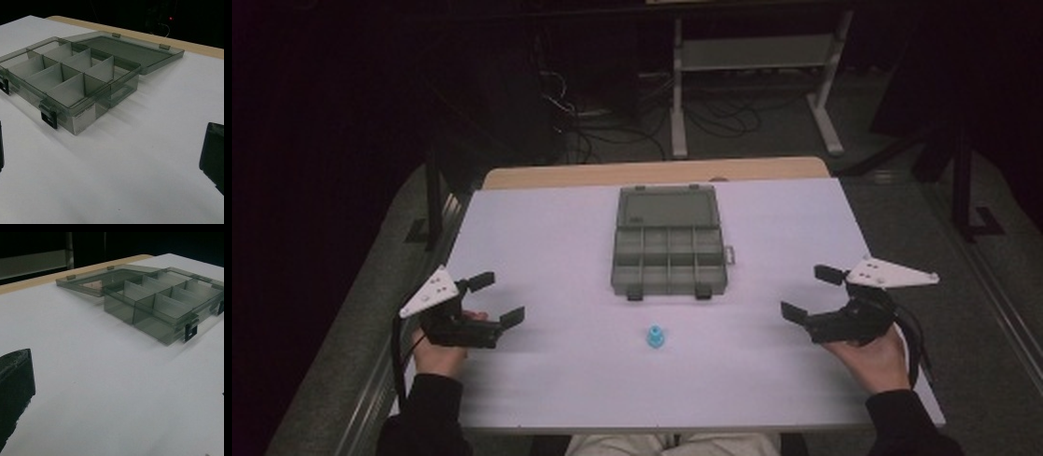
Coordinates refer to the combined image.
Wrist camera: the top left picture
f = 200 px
viewer distance to the box seen at (51, 78) (m): 0.291
point-to-point distance the box seen at (51, 78)–the spot at (47, 29) (m): 0.317
depth at the spot at (198, 177) (m): 0.199
distant one of the spot at (92, 160), the spot at (198, 69): spot at (198, 69)
the spot at (137, 191) z-depth (m): 0.186
